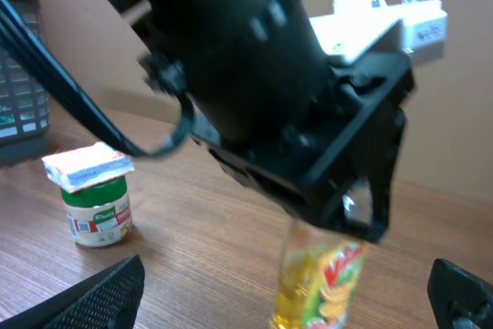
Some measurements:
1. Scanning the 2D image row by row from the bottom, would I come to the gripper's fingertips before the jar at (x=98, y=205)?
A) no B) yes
B
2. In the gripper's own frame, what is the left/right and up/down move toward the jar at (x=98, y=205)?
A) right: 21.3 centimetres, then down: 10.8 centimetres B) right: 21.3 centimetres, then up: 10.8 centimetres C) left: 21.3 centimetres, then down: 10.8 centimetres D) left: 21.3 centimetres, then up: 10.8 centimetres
C
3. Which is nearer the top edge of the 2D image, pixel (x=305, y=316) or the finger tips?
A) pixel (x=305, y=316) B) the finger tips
B
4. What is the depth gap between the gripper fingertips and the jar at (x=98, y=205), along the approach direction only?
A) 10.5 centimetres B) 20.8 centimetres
B
